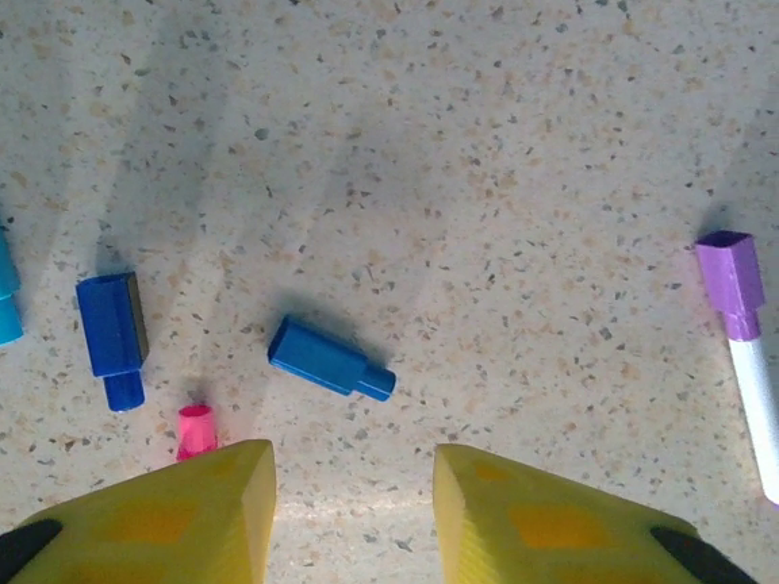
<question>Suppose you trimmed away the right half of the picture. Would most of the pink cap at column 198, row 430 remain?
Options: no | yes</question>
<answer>yes</answer>
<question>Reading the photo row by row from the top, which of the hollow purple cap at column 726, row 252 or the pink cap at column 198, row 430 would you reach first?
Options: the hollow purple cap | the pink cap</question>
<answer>the hollow purple cap</answer>
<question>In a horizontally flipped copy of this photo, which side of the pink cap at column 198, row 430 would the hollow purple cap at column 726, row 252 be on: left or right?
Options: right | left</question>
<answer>left</answer>
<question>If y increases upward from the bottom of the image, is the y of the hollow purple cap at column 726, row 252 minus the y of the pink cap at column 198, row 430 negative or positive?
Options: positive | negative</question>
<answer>positive</answer>
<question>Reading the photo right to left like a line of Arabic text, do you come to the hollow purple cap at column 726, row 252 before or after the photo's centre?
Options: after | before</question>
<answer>before</answer>
